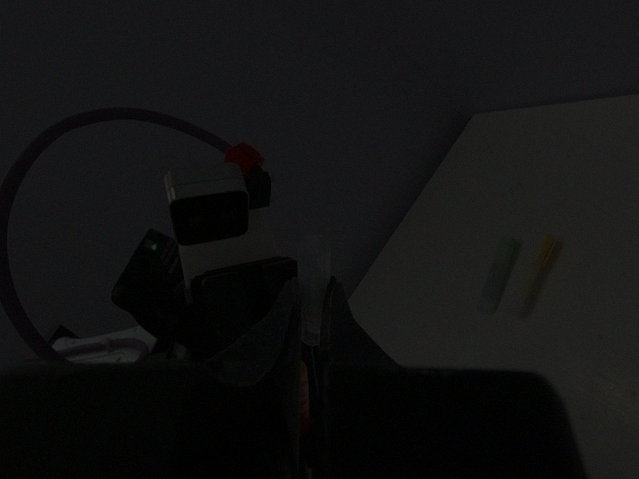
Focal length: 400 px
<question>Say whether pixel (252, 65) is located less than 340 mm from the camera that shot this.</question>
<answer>no</answer>
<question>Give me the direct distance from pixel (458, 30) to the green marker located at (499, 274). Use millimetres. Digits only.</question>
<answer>428</answer>
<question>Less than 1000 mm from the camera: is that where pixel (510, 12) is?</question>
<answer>yes</answer>
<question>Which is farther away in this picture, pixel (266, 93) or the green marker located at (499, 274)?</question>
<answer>pixel (266, 93)</answer>
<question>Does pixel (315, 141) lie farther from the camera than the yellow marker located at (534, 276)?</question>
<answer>yes</answer>
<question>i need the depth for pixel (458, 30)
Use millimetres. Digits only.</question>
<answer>682</answer>
